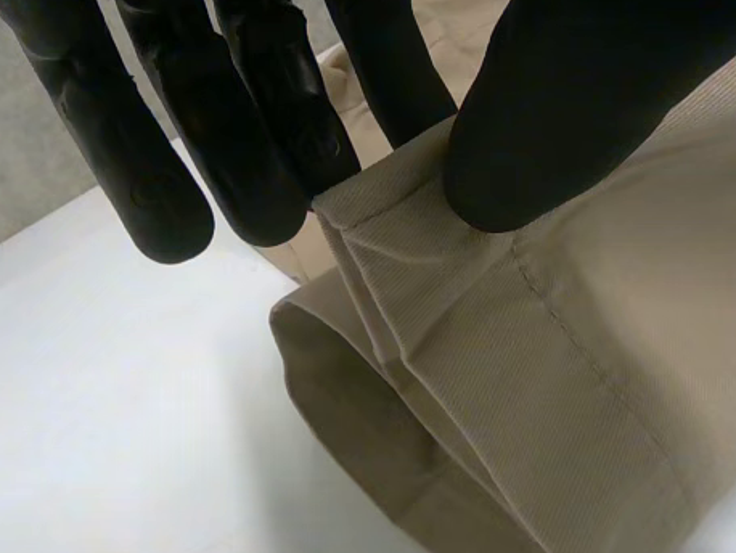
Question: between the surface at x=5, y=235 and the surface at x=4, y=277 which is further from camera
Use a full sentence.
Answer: Between the surface at x=5, y=235 and the surface at x=4, y=277, the more distant from the lens is the surface at x=5, y=235.

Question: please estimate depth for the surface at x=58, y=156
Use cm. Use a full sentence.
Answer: The depth of the surface at x=58, y=156 is 64.2 cm.

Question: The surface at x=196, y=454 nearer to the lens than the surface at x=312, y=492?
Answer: No

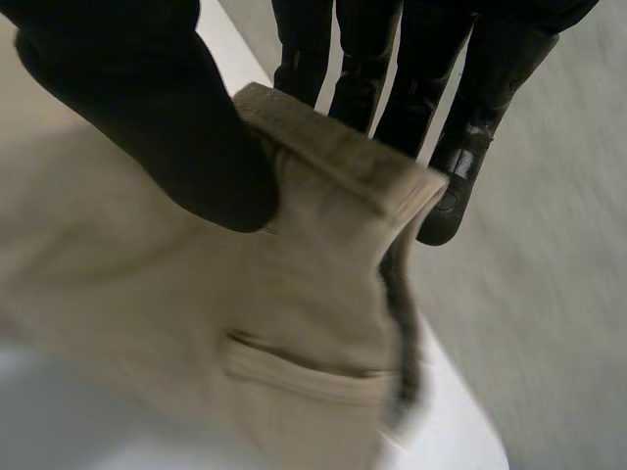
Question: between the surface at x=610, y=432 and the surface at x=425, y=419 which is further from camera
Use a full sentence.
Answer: Between the surface at x=610, y=432 and the surface at x=425, y=419, the more distant from the lens is the surface at x=610, y=432.

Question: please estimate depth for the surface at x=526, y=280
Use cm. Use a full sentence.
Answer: The depth of the surface at x=526, y=280 is 54.7 cm.

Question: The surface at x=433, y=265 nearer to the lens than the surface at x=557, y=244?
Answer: No

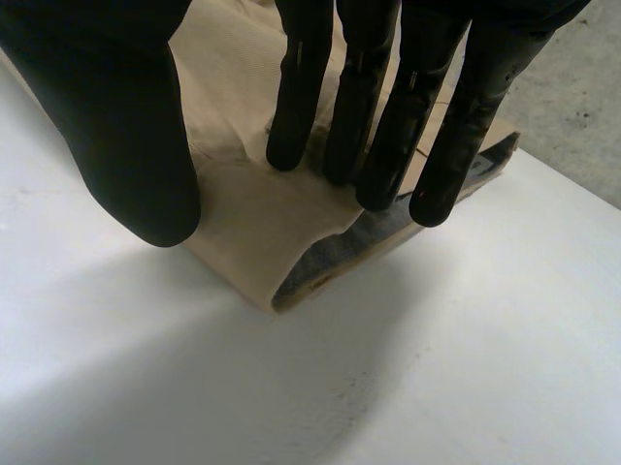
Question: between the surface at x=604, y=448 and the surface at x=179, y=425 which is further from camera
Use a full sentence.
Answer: Between the surface at x=604, y=448 and the surface at x=179, y=425, the more distant from the lens is the surface at x=604, y=448.

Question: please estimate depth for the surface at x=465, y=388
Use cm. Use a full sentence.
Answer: The depth of the surface at x=465, y=388 is 13.4 cm.

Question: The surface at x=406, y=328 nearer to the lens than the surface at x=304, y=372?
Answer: No

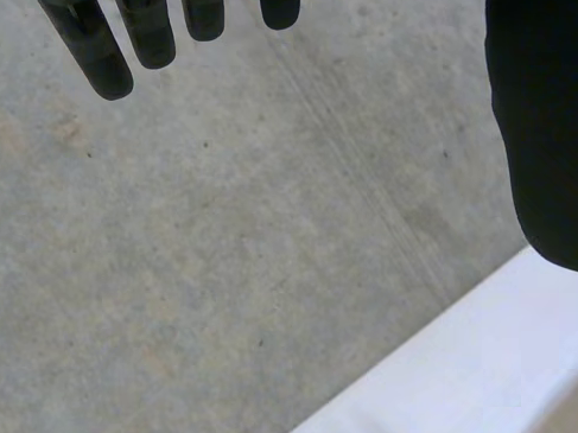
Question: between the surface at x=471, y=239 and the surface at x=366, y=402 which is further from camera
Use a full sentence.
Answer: Between the surface at x=471, y=239 and the surface at x=366, y=402, the more distant from the lens is the surface at x=471, y=239.

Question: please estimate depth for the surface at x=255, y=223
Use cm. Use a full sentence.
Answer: The depth of the surface at x=255, y=223 is 52.3 cm.

